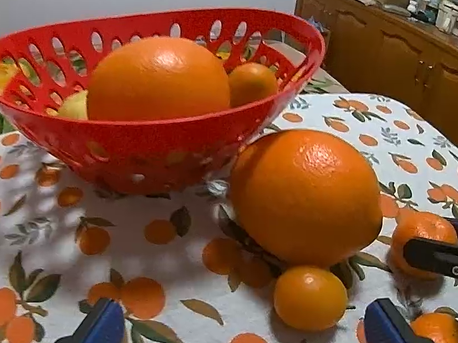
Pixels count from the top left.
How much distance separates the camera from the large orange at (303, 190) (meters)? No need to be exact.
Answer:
0.16 meters
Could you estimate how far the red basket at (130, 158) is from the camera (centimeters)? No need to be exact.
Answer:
16 centimeters
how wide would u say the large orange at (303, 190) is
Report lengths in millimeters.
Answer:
73 millimeters
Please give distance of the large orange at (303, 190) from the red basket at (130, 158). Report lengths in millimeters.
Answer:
86 millimeters
